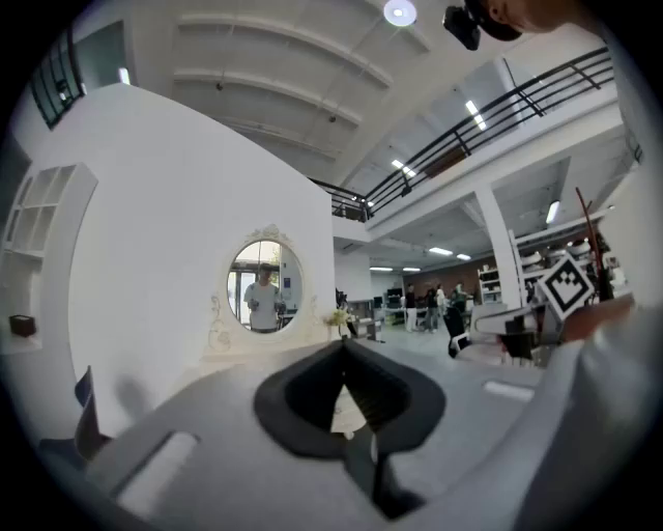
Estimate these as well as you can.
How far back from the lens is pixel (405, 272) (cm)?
599.2
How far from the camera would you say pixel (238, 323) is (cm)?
86.5
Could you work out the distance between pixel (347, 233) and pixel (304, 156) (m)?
3.456
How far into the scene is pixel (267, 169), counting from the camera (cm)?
118.0
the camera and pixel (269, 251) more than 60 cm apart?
yep
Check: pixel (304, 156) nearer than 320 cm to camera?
nope
